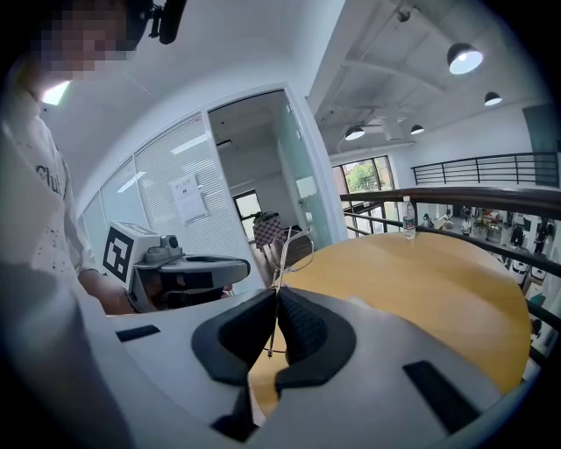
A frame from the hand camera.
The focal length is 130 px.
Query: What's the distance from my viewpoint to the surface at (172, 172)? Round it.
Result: Approximately 112 cm.
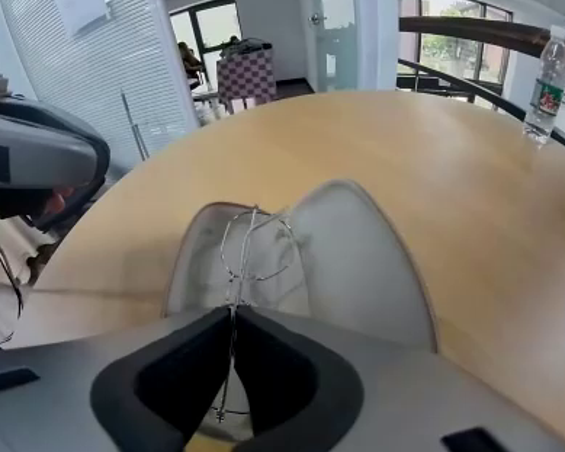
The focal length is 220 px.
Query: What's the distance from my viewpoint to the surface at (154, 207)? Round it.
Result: Approximately 26 cm.
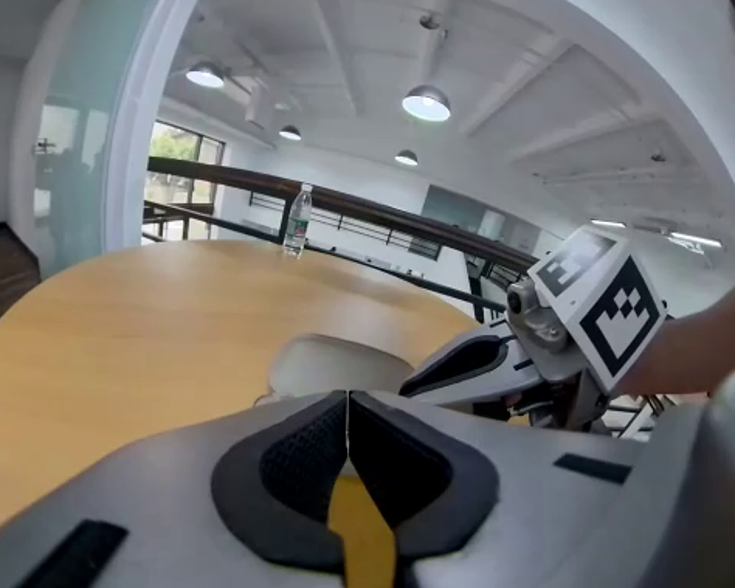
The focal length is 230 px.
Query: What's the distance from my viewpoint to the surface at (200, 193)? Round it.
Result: Approximately 455 cm.
